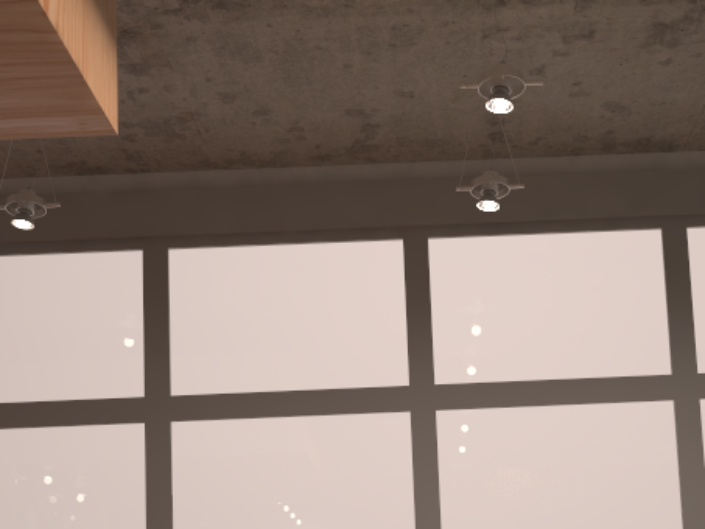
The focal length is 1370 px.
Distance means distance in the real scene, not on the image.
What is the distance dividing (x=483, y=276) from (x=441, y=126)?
61 centimetres

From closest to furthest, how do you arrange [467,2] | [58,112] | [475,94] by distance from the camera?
[58,112] → [467,2] → [475,94]

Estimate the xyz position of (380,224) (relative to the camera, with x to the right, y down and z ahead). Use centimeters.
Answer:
(11, -15, 544)

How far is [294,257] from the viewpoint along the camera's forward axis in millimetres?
5472

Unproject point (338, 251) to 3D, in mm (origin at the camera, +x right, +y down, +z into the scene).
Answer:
(-53, -47, 5469)

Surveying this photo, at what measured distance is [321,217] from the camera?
547 centimetres

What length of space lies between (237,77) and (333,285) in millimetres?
1005

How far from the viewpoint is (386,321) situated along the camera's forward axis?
5373 millimetres

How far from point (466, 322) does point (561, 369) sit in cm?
41

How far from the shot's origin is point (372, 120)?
16.9 feet

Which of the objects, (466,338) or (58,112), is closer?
(58,112)

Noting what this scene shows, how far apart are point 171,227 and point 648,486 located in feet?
6.89

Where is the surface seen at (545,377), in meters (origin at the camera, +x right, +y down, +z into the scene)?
(0.75, 0.43, 5.27)

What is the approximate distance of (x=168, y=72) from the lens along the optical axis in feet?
15.5

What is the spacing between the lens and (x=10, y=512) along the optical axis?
5.24m

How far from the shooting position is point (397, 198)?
547cm

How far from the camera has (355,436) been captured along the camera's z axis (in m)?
5.25

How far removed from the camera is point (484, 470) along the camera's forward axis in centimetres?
518

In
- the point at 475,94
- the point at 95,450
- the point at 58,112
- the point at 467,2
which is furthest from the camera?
the point at 95,450

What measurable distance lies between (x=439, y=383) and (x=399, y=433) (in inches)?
9.8

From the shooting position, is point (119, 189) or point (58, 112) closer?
point (58, 112)

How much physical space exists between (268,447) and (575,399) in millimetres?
1194
